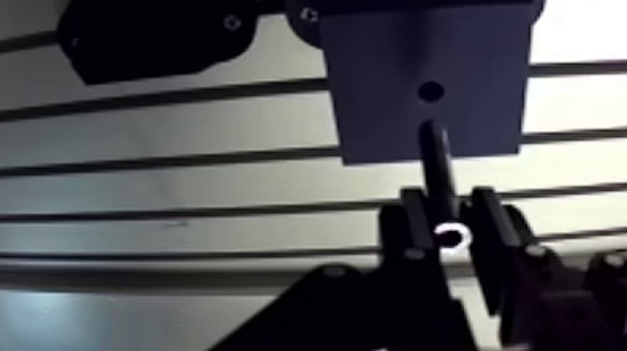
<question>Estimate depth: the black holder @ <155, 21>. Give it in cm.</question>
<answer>27.1</answer>
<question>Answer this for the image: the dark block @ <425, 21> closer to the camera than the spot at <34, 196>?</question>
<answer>Yes</answer>
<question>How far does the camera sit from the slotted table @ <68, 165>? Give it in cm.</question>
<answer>38.0</answer>
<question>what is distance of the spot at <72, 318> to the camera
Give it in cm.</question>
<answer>51.2</answer>
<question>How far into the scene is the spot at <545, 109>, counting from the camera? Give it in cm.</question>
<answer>31.5</answer>
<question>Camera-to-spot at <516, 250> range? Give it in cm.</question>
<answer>13.8</answer>
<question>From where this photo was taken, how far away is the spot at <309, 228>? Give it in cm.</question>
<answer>40.4</answer>
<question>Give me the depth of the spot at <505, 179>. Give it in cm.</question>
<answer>35.8</answer>
